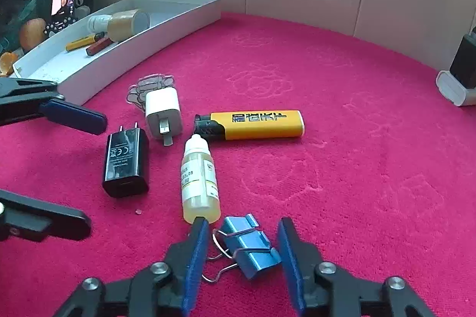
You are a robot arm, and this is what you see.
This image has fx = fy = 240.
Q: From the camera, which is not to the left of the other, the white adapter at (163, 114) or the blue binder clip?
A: the blue binder clip
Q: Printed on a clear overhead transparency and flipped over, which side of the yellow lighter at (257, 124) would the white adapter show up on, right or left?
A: right
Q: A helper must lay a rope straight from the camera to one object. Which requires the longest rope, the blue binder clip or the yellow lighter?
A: the yellow lighter
